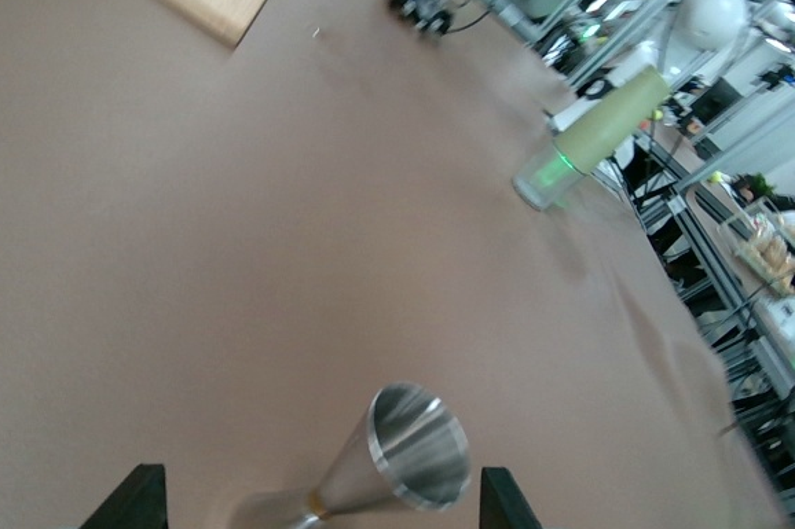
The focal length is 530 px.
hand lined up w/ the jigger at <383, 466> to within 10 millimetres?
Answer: nope
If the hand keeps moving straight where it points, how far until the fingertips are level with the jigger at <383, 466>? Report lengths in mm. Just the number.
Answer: 30
